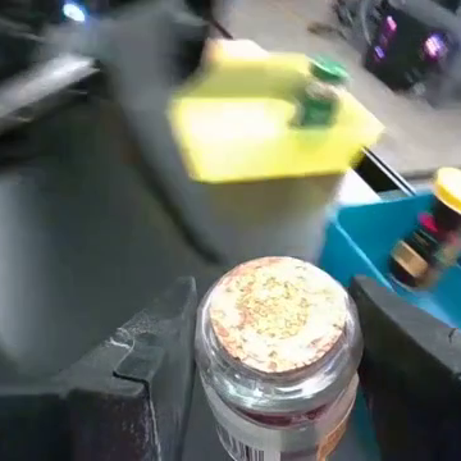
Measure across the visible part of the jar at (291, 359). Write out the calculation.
True size ≈ 3.5 cm
Edge pixels: (196, 359), (359, 359)
Size in pixels = 359 - 196 = 163 px
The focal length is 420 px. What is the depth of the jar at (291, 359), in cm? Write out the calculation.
Depth = focal length × true size / size in pixels = 420 × 3.5 / 163 = 9.0 cm
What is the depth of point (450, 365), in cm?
6.3
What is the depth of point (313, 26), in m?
3.756
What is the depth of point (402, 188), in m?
0.500
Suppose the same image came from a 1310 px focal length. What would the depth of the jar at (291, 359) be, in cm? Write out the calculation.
Depth = focal length × true size / size in pixels = 1310 × 3.5 / 163 = 28.1 cm
